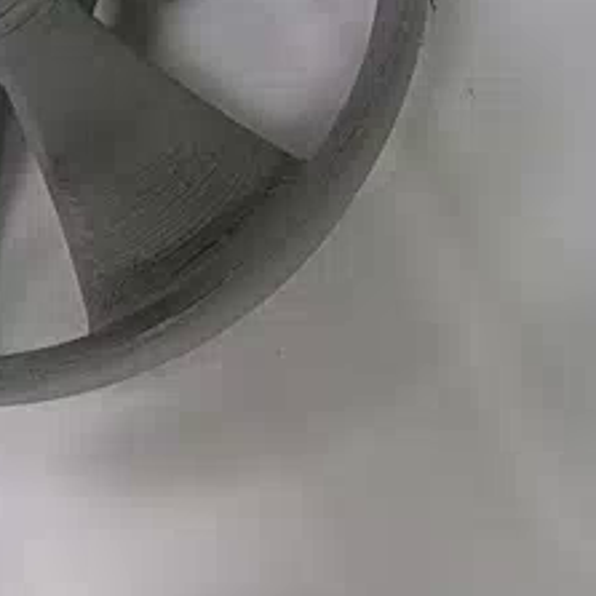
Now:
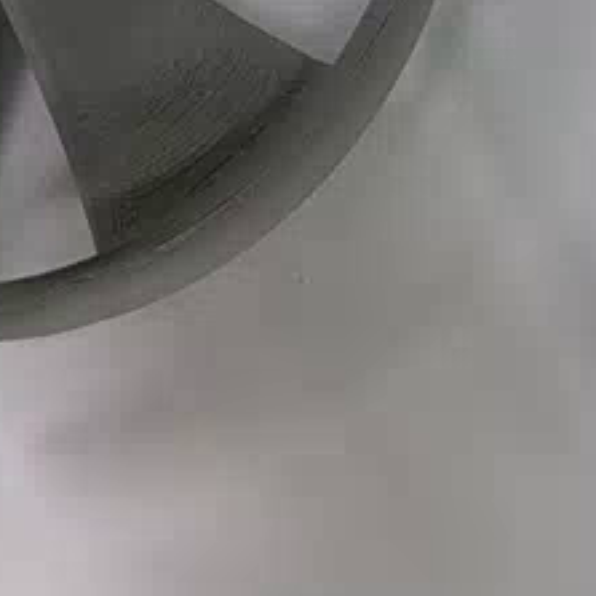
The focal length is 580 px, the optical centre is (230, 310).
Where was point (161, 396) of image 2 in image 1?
[144, 456]
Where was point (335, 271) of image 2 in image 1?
[308, 346]
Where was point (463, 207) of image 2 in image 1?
[427, 291]
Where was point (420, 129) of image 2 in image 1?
[389, 218]
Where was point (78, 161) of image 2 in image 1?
[75, 241]
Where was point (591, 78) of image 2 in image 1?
[545, 178]
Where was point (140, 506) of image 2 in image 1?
[121, 558]
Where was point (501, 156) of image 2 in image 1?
[462, 246]
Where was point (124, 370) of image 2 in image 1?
[111, 430]
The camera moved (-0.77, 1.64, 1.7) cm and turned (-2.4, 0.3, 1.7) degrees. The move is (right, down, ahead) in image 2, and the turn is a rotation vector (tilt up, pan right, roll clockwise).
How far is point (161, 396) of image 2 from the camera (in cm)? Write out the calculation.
In image 1: (144, 456)
Lens distortion: small
Corrected for the turn = (144, 456) rotated by (2.4, -0.3, -1.7) degrees = (146, 433)
Disparity in y = 433 - 396 = 37 px
Pixels from centre = 433 - 310 = 123 px
Depth = (focal length × move down - pixels from centre × move ahead) / disparity = (580 × 1.64 - 123 × 1.7) / 37 = (951.2 - 209.1) / 37 = 742.1 / 37 = 20.1 cm
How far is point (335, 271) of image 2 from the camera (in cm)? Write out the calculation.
In image 1: (308, 346)
Lens distortion: small
Corrected for the turn = (308, 346) rotated by (2.4, -0.3, -1.7) degrees = (305, 319)
Disparity in y = 319 - 271 = 48 px
Pixels from centre = 319 - 310 = 9 px
Depth = (focal length × move down - pixels from centre × move ahead) / disparity = (580 × 1.64 - 9 × 1.7) / 48 = (951.2 - 15.3) / 48 = 935.9 / 48 = 19.5 cm
